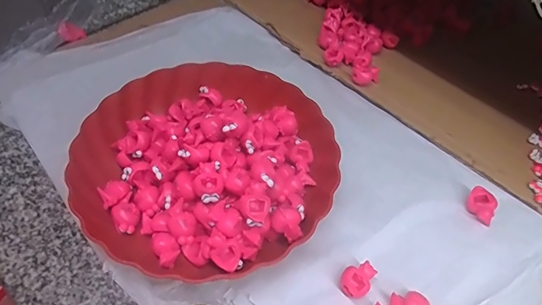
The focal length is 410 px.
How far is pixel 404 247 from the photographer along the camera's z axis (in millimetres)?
382

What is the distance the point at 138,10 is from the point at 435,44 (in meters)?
0.421

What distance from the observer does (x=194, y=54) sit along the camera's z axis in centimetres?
53.0

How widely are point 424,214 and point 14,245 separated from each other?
387 millimetres

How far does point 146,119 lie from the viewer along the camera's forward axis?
432 millimetres

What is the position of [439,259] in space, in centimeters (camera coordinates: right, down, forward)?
(15.6, 9.9, 37.8)

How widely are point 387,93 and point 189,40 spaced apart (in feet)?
0.870

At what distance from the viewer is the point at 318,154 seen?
1.408ft

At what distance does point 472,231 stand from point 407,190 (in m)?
0.070

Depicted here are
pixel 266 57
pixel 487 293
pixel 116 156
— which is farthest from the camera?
pixel 266 57

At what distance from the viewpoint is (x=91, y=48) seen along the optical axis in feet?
1.720

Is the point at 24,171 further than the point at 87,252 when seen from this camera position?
Yes

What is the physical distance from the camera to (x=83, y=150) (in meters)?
0.384

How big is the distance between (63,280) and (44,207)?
80 millimetres

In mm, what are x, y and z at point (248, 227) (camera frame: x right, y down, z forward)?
(-19, 63, 346)

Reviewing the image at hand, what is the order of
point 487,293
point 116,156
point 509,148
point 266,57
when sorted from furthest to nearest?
point 266,57
point 509,148
point 116,156
point 487,293

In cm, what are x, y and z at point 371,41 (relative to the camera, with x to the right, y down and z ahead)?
(12.9, -14.3, 52.6)

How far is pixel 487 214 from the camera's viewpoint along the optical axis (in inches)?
15.51

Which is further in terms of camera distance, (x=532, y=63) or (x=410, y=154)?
(x=532, y=63)

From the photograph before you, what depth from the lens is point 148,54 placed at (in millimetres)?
523

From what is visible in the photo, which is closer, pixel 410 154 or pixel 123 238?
pixel 123 238

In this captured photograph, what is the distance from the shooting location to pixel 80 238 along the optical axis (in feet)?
1.239

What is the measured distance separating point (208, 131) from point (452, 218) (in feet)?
0.830
